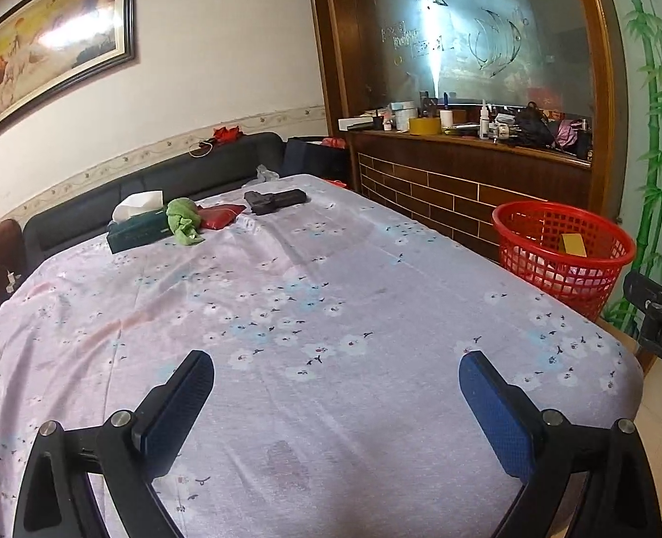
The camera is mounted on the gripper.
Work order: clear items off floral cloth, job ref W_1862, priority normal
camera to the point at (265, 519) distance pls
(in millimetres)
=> Seen from the camera, the point at (265, 519) lies at a depth of 119 millimetres.
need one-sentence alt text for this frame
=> A gripper's two jaws hover over a large surface covered in pale floral cloth, with a few small items at the far end.
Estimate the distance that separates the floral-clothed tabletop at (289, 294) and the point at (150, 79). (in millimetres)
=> The vector from the floral-clothed tabletop at (289, 294) to the point at (150, 79) has a length of 1848 millimetres.
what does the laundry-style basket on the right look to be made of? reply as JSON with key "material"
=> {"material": "plastic"}
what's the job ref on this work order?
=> W_1862
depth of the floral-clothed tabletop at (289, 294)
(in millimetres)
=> From the lens, the floral-clothed tabletop at (289, 294) is about 319 millimetres away.
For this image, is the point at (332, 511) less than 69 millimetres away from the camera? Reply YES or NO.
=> NO.
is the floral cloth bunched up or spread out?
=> spread out
